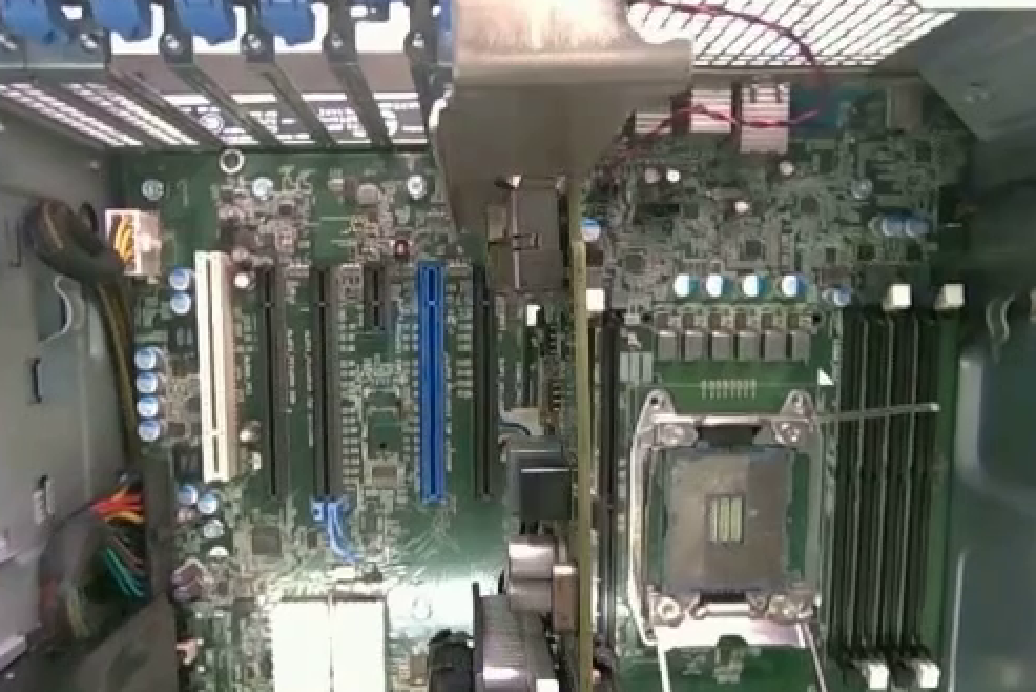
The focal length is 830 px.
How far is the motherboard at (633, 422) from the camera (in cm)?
32.3
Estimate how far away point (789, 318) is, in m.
0.320
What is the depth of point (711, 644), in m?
0.326
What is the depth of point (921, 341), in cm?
31.9
